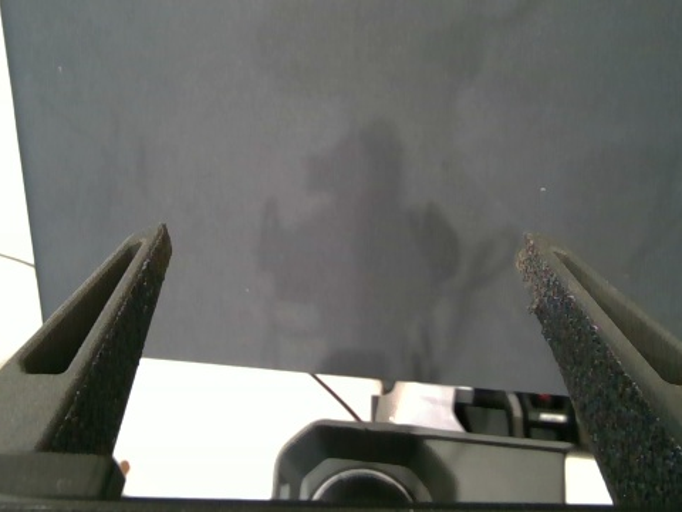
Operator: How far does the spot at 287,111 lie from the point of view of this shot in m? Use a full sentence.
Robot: The camera's distance to the spot at 287,111 comes out to 0.288 m.
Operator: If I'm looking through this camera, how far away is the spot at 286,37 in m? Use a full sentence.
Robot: Measured from the camera, the spot at 286,37 is 0.277 m away.
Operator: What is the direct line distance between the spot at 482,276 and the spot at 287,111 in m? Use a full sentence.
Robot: The distance separating the spot at 482,276 and the spot at 287,111 is roughly 0.164 m.
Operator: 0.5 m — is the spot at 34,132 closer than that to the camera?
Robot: yes
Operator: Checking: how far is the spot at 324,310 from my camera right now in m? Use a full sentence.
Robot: From the viewpoint of this photo, the spot at 324,310 is 0.321 m away.
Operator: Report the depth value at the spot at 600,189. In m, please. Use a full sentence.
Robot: The distance from the camera to the spot at 600,189 is 0.292 m.
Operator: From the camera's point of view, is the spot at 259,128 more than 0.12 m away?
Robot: yes
